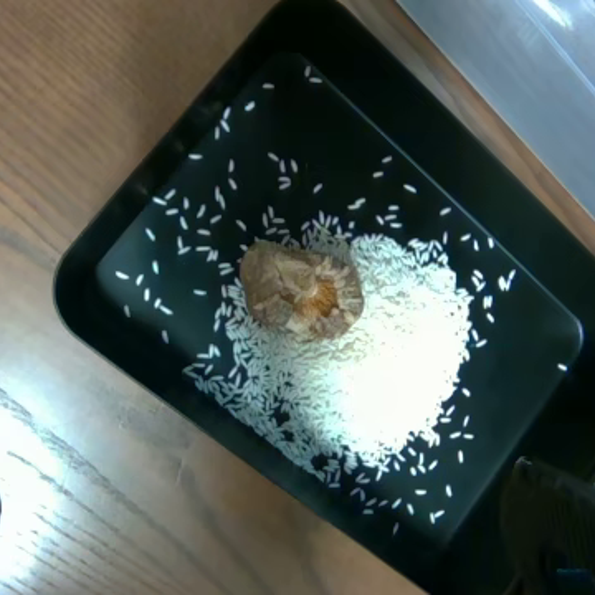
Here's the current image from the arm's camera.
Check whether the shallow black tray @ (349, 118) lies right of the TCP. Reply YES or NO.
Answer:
YES
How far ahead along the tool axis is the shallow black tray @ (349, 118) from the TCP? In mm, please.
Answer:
223
